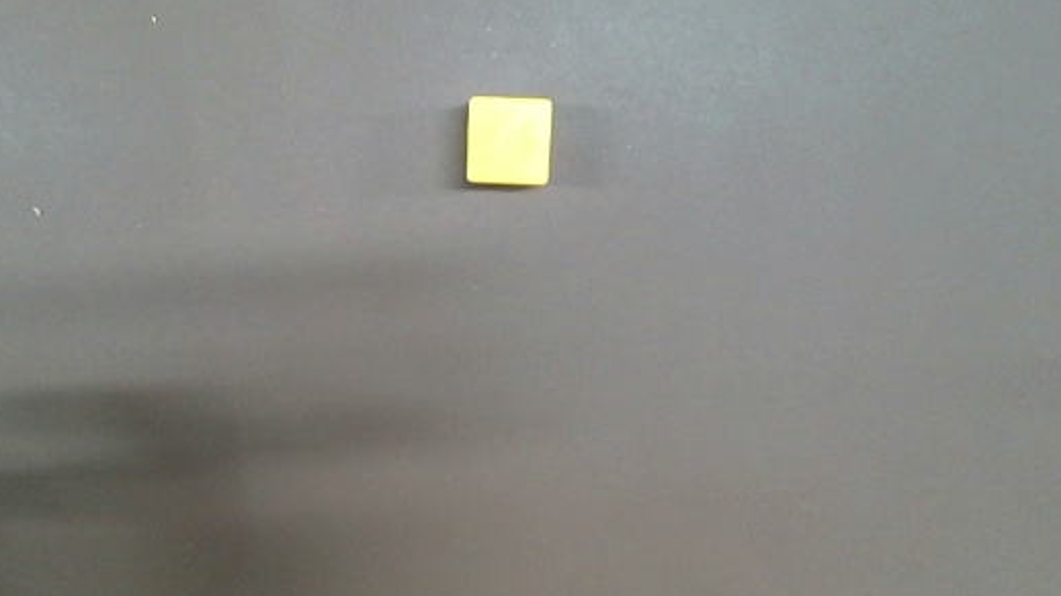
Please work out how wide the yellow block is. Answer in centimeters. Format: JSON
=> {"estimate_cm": 4.9}
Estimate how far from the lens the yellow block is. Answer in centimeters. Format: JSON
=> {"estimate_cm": 46.8}
